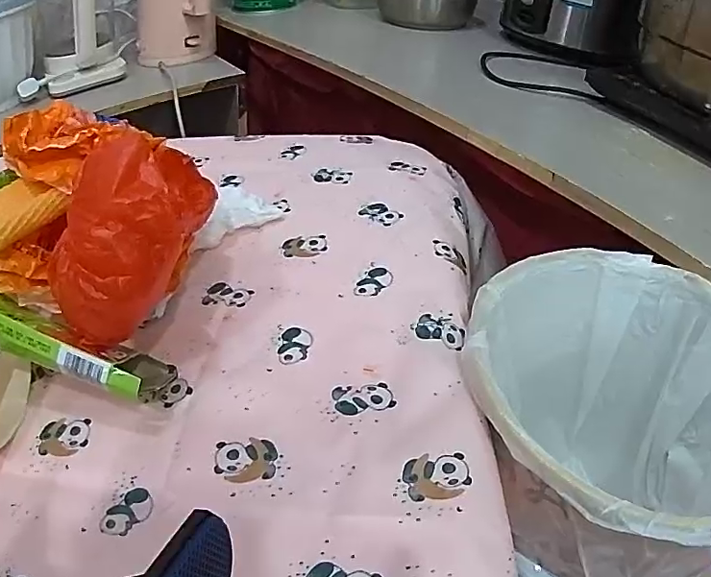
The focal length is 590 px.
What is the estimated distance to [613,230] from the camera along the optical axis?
50.6 centimetres

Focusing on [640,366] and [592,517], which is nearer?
[592,517]

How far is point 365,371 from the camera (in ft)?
1.174

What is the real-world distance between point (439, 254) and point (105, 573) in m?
0.315

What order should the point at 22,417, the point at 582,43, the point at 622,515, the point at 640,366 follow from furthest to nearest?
the point at 582,43 → the point at 640,366 → the point at 22,417 → the point at 622,515

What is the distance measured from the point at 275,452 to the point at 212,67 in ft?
2.649

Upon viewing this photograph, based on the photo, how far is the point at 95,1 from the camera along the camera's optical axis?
0.808 meters

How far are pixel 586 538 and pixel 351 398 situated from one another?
157 mm

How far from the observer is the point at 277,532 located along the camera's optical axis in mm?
273

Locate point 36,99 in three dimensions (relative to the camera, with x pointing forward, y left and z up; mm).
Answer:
(853, 538, 317)

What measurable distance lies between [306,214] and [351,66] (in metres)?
0.339

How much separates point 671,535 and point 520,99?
0.562 metres

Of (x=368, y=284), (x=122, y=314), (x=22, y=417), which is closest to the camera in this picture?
(x=122, y=314)

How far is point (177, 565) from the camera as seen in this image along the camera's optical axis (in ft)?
0.298

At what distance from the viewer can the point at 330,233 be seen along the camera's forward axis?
1.570ft

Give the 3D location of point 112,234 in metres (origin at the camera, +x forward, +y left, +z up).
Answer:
(0.276, 0.120, 0.028)

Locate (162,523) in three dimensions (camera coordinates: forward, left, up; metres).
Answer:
(0.277, 0.103, -0.115)

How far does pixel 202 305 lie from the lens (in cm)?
41.1

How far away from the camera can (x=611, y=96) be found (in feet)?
2.181

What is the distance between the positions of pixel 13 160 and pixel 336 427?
297mm

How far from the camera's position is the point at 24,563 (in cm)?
25.1

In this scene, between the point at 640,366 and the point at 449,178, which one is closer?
the point at 640,366

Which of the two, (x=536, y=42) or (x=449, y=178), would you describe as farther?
(x=536, y=42)
